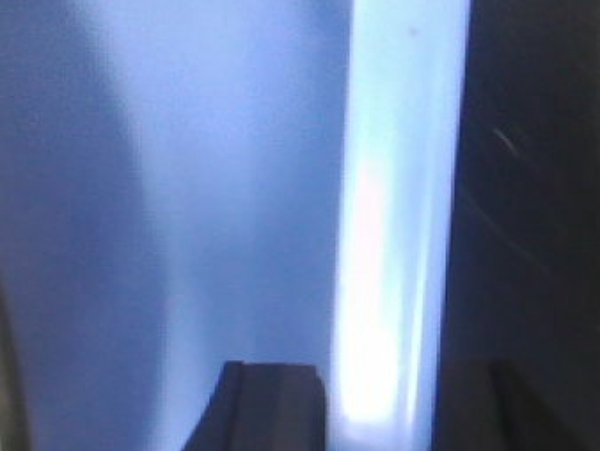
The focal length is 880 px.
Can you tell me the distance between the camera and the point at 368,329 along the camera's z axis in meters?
0.10

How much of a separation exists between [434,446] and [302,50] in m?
0.09

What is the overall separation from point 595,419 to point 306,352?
5.7 cm

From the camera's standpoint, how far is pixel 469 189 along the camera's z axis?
16.8 cm

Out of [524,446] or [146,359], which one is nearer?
[524,446]

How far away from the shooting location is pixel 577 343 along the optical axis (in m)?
0.17

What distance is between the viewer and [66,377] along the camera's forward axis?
0.16 m

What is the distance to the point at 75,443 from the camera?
0.539ft

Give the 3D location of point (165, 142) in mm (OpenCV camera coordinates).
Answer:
(-25, -16, 167)

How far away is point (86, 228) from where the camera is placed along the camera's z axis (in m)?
0.17

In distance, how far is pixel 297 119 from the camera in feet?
0.56

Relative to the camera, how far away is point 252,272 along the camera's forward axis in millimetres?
174

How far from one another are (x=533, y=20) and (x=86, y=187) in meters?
0.09

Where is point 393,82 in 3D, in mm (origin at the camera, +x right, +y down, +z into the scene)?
(10, -15, 91)

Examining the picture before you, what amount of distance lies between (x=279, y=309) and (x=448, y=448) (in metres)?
0.09

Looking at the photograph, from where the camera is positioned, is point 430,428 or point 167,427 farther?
point 167,427

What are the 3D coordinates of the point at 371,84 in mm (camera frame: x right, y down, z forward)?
(8, -15, 92)

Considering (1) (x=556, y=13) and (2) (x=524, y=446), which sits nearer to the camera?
(2) (x=524, y=446)

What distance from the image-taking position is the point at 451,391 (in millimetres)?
98

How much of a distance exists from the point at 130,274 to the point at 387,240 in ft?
0.28

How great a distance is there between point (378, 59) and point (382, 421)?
0.127 ft
